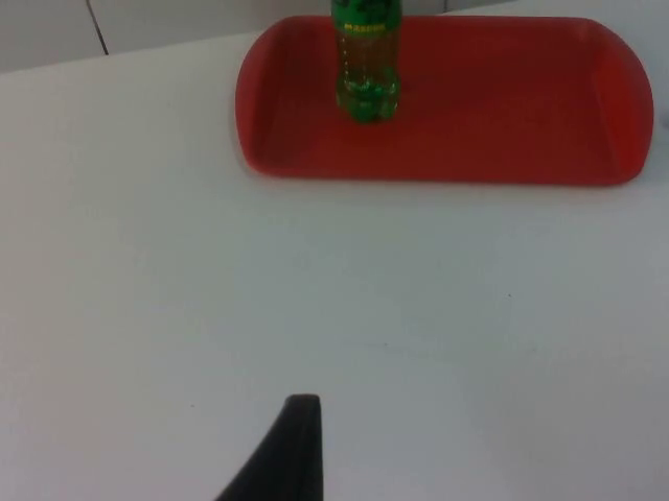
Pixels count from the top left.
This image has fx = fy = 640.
How far is the surface at [554, 373] from me, looking through this camera? A rough figure will do. Tell me briefly. -> About 0.45 m from the camera.
So how much further back is the tray @ [502, 116] than the surface at [460, 405], then? A rough figure will do. Tell me briefly. -> About 0.19 m.
Let me know the depth of the surface at [339, 18]. A rough figure will do. Tell me briefly. -> 0.54 m, roughly.
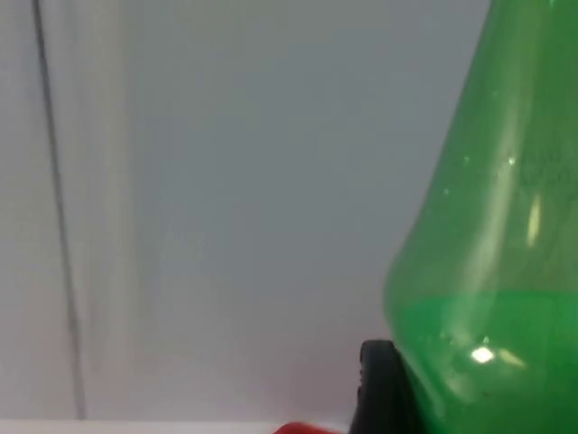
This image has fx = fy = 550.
How far is the surface at [107, 183] from me, looking through this camera? A rough figure will do. Tell me briefly. -> About 0.40 m from the camera.
Let me know the depth of the surface at [138, 119]. A rough figure will do. Tell me briefly. -> 0.37 m, roughly.
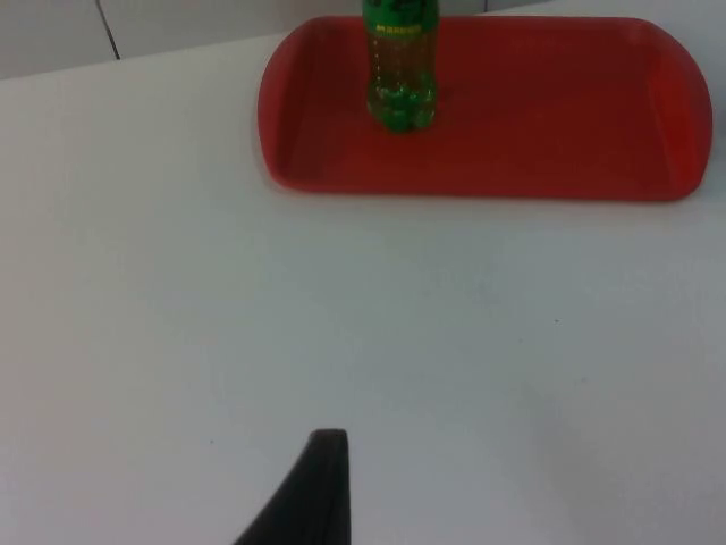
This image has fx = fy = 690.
How far is the tray @ [635, 136] from me, looking through this camera? A rough figure will do. Tell me briefly. -> About 0.60 m from the camera.
Let me know the depth of the bottle @ [399, 68]. A rough figure will do. Tell me briefly. -> 0.57 m, roughly.
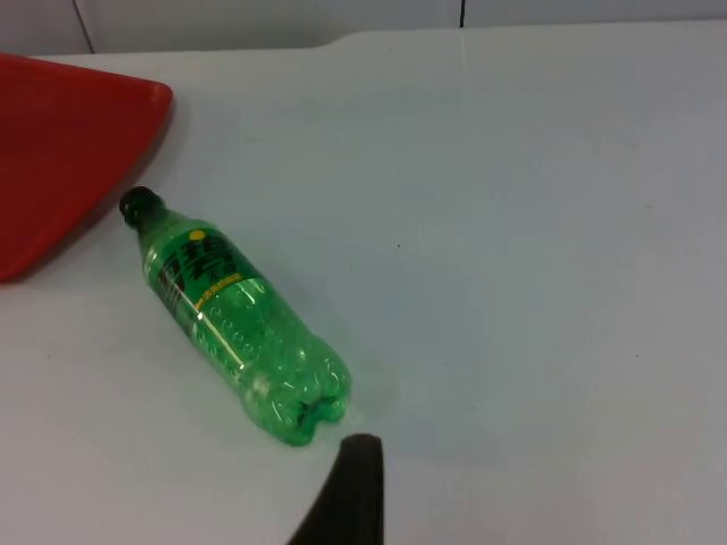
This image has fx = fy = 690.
How far is the surface at [654, 529] from me, looking through this camera? A rough figure will do. Tell me briefly. -> About 0.38 m from the camera.
Let me know the depth of the tray @ [63, 159]. A rough figure will do. Tell me briefly. -> 0.61 m, roughly.
